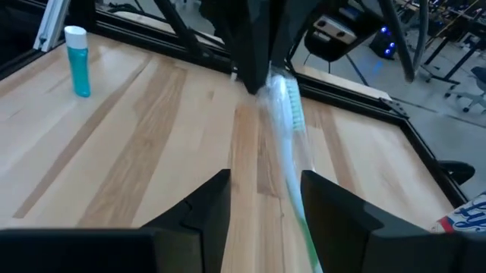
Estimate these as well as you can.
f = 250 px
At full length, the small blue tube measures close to 9.5 cm.
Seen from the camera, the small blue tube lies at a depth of 32.1 cm.
